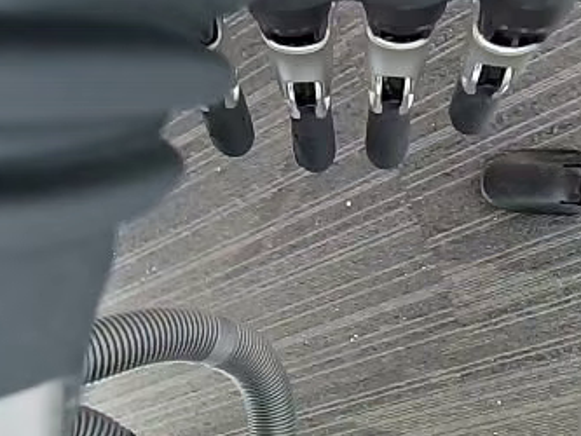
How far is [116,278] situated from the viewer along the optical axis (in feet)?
2.75

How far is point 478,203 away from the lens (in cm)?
59.9

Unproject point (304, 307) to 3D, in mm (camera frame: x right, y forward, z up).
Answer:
(19, 712, -118)

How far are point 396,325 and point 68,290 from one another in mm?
621

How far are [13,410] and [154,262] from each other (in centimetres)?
73.4

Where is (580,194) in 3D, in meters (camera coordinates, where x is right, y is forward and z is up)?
(0.282, 0.515, 0.023)

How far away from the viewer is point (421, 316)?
64.7 cm

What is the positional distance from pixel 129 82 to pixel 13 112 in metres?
0.01

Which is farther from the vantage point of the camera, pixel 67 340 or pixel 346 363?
pixel 346 363

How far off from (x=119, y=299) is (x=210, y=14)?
0.82 metres

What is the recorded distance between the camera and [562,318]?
0.58 meters

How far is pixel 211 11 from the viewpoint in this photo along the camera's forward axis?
0.07 meters

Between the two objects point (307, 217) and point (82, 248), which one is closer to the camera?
point (82, 248)

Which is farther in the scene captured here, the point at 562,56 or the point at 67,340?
the point at 562,56

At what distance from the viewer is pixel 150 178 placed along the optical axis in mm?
74

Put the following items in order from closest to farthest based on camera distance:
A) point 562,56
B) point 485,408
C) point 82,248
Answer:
1. point 82,248
2. point 562,56
3. point 485,408

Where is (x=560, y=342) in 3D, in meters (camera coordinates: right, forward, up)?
(0.299, 0.583, -0.139)

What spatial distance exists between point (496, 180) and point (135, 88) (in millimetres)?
560

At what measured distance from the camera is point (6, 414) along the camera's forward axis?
0.08 meters

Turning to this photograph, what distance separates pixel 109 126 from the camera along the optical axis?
0.07 metres

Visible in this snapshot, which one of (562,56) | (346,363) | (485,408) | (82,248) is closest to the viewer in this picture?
(82,248)

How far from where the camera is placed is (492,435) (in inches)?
24.87

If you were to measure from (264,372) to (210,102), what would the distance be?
0.41 m
